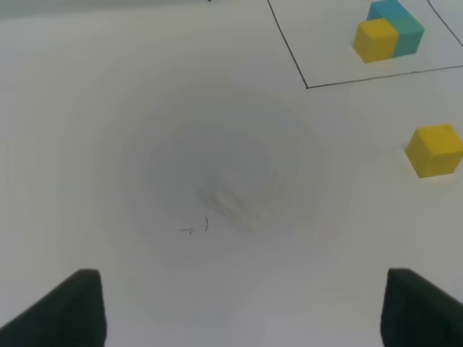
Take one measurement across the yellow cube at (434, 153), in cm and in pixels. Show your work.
Physical size ~ 5.3 cm
Endpoints: (431, 126), (438, 175)
Size in the image = sqrt((438 - 431)**2 + (175 - 126)**2) = 49 px
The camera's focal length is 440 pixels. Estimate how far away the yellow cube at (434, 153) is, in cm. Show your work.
Depth = focal length * physical size / size in the image = 440 * 5.3 / 49 = 47.6 cm
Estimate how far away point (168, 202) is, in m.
0.457
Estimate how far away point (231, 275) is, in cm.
40.5
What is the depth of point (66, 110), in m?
0.541
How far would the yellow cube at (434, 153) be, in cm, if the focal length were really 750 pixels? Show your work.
Depth = focal length * physical size / size in the image = 750 * 5.3 / 49 = 81.1 cm
